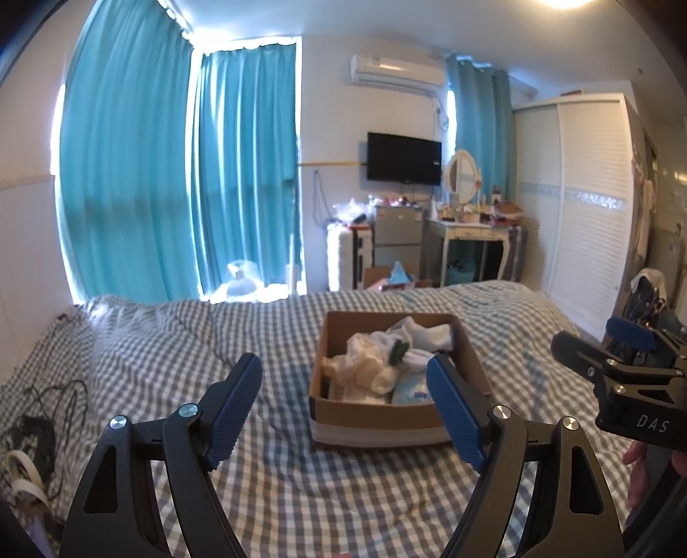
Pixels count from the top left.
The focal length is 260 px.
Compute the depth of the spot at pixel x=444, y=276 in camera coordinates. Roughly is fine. Somewhere near 213 centimetres.
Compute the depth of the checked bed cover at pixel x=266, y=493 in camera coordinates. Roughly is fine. Somewhere near 23 centimetres.
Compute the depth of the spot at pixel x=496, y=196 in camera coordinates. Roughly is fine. Somewhere near 225 centimetres.
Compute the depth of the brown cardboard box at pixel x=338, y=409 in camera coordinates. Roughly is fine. Somewhere near 26 centimetres.
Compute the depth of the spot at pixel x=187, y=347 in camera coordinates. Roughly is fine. Somewhere near 43 centimetres.
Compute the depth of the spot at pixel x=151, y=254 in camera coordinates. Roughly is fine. Somewhere near 125 centimetres.
